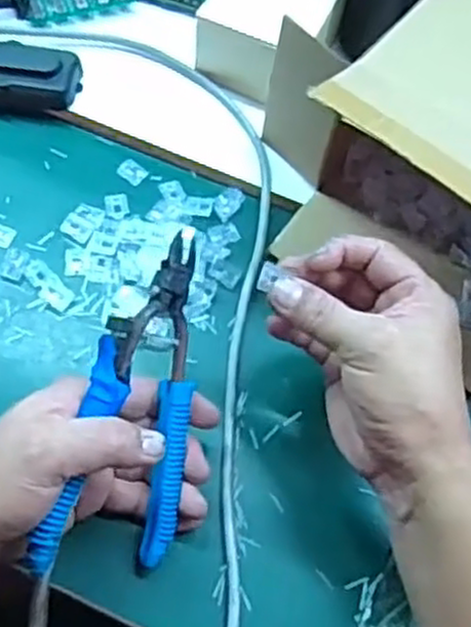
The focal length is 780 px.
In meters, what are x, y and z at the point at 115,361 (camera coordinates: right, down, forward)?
(-0.064, 0.025, 0.418)

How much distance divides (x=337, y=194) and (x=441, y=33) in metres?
0.139

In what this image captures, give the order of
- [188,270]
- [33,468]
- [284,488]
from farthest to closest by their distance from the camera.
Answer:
[284,488] > [188,270] > [33,468]

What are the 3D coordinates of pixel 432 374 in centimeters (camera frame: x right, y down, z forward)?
(9.9, 3.0, 39.7)

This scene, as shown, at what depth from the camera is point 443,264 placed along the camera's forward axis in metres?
0.549

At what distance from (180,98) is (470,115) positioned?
235 mm

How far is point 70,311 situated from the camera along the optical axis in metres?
0.525

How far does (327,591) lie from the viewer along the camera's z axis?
46.3 cm

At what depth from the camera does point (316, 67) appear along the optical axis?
498 millimetres

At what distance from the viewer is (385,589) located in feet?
1.519

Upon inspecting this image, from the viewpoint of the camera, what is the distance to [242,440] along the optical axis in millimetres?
495

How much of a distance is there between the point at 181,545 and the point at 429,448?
0.533 feet

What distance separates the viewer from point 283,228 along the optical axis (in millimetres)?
560

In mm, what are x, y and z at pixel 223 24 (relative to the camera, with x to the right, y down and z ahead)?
(-9, -215, 563)

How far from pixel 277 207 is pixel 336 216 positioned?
4.3 cm

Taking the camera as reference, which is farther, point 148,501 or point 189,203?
point 189,203

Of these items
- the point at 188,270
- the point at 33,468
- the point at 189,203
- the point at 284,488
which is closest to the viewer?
the point at 33,468

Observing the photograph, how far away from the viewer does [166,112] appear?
1.968ft

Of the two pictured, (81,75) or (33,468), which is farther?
(81,75)

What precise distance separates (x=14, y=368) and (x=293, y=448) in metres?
0.188

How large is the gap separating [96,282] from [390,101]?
22.8cm

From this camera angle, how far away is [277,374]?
52.0 cm

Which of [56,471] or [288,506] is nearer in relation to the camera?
[56,471]
